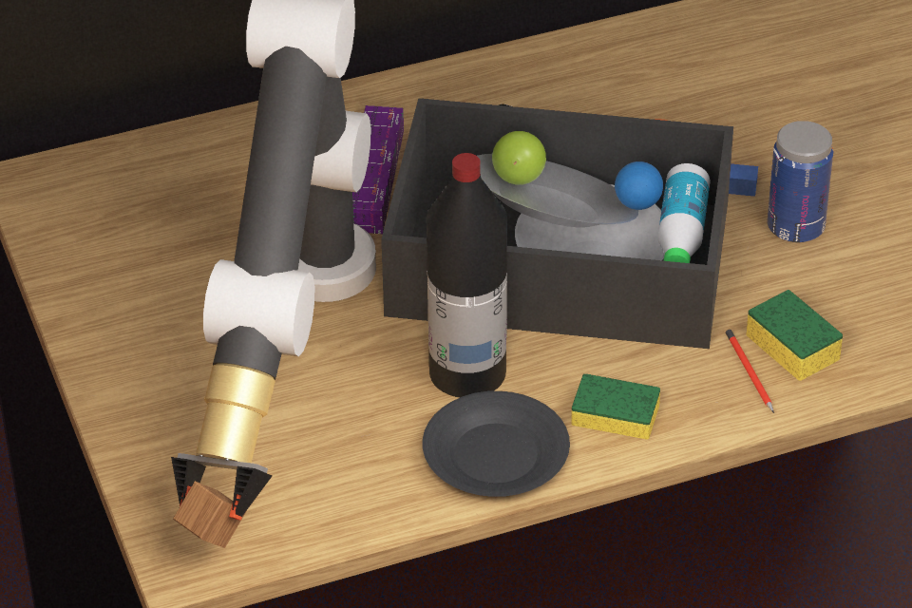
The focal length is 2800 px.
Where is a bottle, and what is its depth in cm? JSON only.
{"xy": [466, 283], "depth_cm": 305.2}
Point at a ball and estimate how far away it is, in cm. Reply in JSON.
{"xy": [638, 185], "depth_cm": 325.9}
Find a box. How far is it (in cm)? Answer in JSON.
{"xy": [379, 168], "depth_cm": 340.9}
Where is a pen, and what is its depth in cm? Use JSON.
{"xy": [750, 370], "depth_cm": 319.0}
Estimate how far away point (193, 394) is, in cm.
317.9
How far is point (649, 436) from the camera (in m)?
3.118
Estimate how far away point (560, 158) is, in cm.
339.5
